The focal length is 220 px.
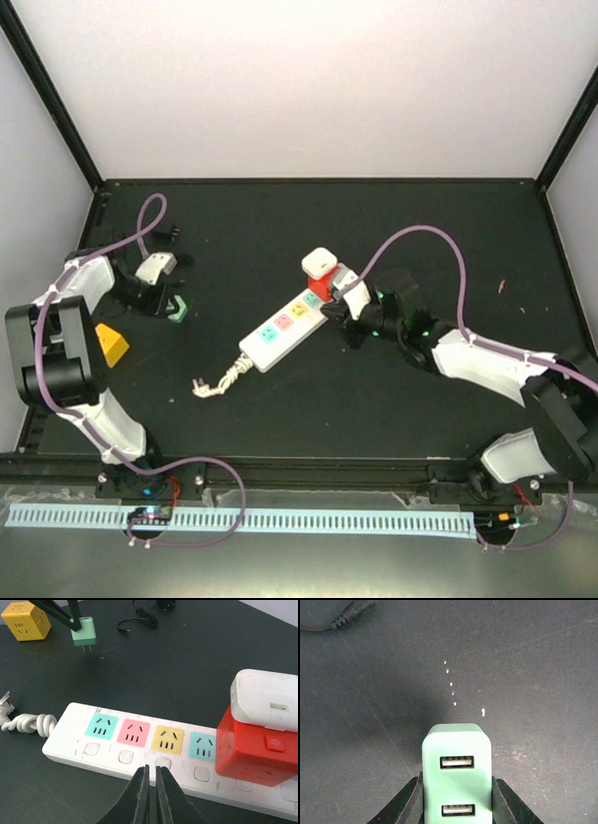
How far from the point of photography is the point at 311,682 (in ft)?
0.405

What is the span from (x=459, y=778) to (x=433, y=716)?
0.213 ft

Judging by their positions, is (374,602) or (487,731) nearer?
(374,602)

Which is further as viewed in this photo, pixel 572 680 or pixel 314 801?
pixel 572 680

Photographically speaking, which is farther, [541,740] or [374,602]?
[541,740]

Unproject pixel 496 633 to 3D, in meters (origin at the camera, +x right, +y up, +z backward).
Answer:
(0.031, 0.052, -0.145)

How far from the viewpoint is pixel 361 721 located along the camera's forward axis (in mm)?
132

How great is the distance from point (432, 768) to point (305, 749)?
0.288 ft

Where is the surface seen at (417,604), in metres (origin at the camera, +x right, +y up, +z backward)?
(-0.018, 0.064, -0.132)

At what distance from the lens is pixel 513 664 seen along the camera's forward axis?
15.0cm

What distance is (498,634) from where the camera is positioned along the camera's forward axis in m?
0.145

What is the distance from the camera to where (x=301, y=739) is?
0.126 meters

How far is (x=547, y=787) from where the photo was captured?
16.9 centimetres

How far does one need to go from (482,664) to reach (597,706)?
0.104 metres

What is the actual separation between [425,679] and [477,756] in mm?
71

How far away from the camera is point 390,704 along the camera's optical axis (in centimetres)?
13.5

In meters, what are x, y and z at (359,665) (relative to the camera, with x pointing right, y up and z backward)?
(-0.052, 0.027, -0.128)

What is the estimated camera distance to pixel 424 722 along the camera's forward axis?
14.1 cm

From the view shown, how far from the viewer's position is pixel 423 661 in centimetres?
13.6

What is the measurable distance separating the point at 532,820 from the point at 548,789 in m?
0.126

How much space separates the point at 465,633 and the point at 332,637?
0.253ft
